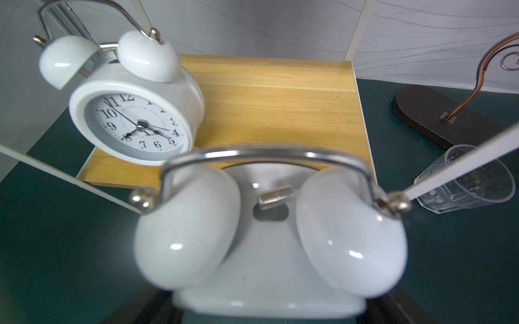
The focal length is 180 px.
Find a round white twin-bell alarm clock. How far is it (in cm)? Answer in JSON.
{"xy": [137, 107], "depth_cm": 13.6}
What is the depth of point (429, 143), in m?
0.392
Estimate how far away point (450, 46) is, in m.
0.405
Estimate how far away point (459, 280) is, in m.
0.274
